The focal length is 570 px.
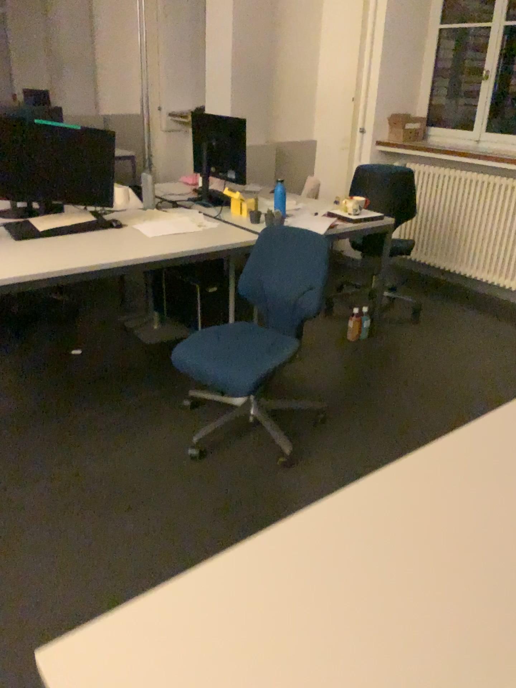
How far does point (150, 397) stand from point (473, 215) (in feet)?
9.04

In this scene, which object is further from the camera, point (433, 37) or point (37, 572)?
point (433, 37)

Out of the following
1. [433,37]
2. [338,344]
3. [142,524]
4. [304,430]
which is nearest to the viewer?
[142,524]

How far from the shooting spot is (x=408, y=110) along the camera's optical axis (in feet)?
14.7

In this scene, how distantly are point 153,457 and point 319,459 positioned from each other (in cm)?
69

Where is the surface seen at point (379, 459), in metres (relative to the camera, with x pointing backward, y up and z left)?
(-2.38, -0.51, -0.51)

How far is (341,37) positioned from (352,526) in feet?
13.9

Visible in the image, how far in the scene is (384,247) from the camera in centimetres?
339

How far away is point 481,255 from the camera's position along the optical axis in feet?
13.7

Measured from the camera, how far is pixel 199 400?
2.76 metres

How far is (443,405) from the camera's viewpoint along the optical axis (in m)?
2.80

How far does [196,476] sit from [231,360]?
475mm

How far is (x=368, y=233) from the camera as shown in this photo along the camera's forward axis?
3410 mm

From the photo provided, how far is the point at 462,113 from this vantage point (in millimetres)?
4371

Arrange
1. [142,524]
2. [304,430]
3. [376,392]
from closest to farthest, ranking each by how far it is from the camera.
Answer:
[142,524] < [304,430] < [376,392]

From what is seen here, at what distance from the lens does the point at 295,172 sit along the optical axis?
4883 millimetres

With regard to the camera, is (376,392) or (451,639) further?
(376,392)

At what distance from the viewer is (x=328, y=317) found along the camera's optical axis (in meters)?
3.83

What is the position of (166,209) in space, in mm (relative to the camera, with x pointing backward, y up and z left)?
(-3393, 749, 533)

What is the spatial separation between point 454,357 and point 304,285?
4.38 ft

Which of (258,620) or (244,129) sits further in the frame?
(244,129)

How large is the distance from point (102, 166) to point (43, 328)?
116 centimetres

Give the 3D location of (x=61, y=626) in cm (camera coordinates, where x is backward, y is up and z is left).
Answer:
(-160, -81, 54)
